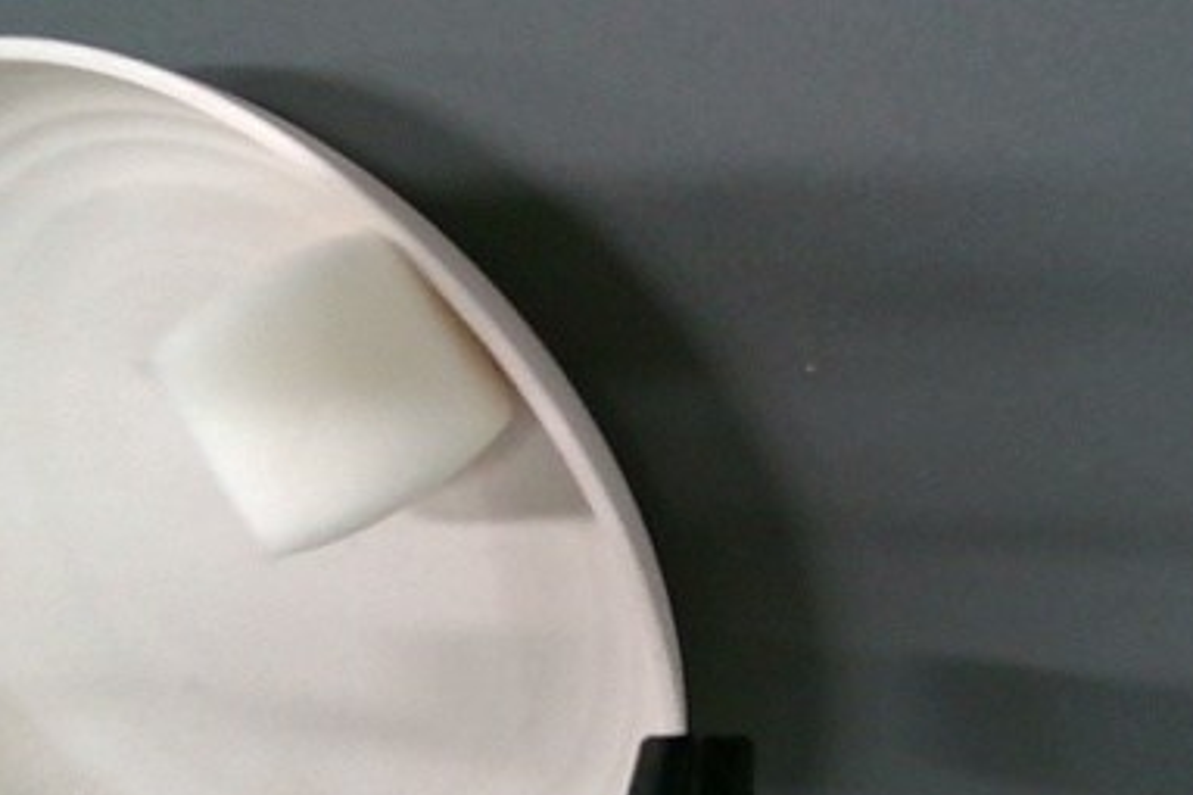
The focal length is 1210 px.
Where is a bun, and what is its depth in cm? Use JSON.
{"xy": [331, 391], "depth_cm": 16.9}
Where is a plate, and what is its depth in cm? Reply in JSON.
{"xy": [26, 581], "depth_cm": 24.0}
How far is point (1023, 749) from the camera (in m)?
0.20
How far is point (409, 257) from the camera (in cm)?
18.1
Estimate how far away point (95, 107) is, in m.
0.19
